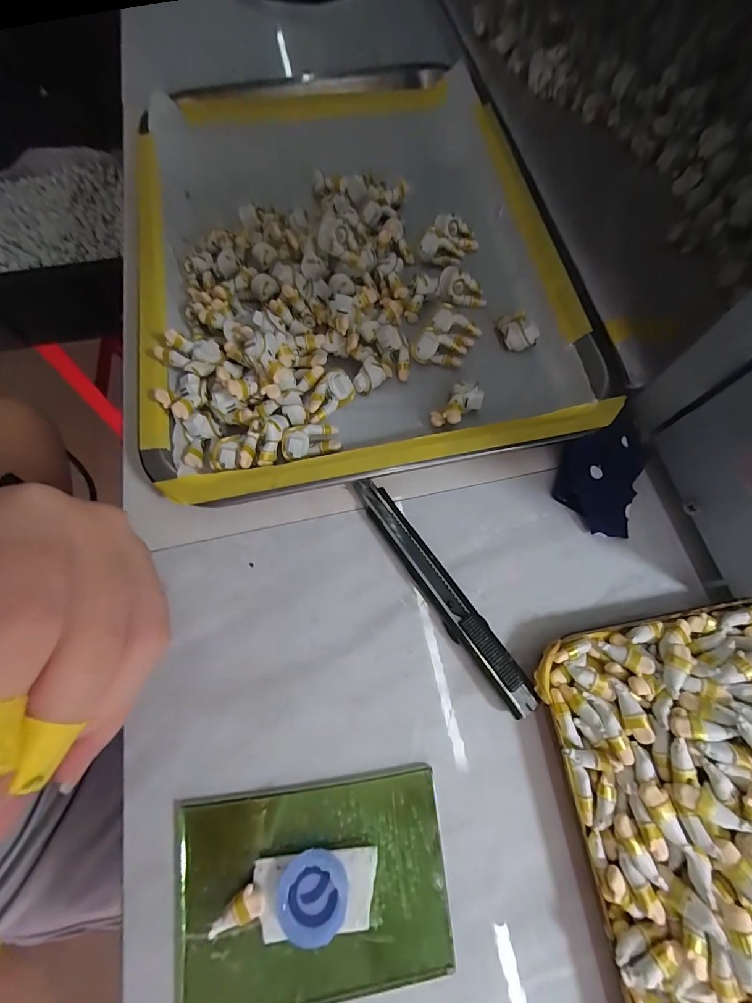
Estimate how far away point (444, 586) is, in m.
0.181
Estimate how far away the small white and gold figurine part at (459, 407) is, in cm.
21.2
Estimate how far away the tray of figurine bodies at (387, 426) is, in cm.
26.3
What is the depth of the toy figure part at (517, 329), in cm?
23.3
